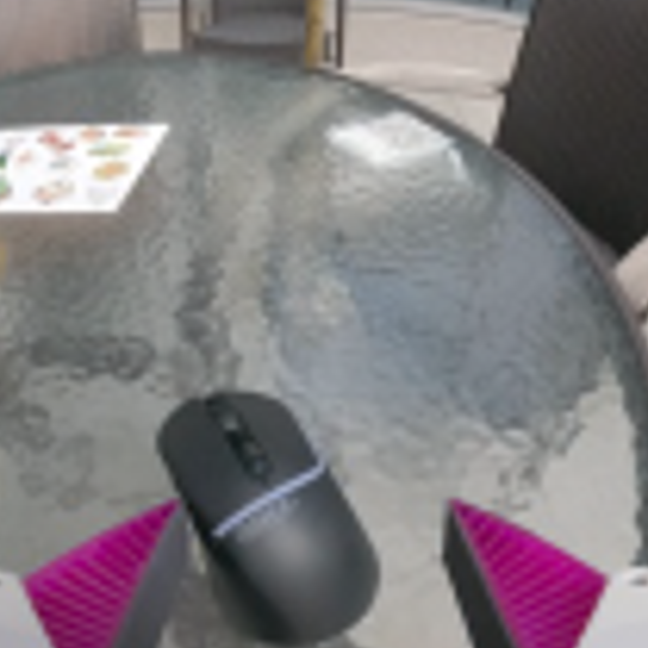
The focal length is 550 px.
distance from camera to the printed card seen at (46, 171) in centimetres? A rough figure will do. Around 41 centimetres.
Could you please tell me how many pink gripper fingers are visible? Two pink fingers
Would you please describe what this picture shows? A black computer mouse lies on a round, textured glass table between two pink-and-grey gripper fingers, with a white sheet of small colourful pictures at the left and a dark chair-like object at the upper right.
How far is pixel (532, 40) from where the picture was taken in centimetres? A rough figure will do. It's about 93 centimetres away.
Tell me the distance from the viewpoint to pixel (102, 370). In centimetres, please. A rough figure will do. 27 centimetres, roughly.
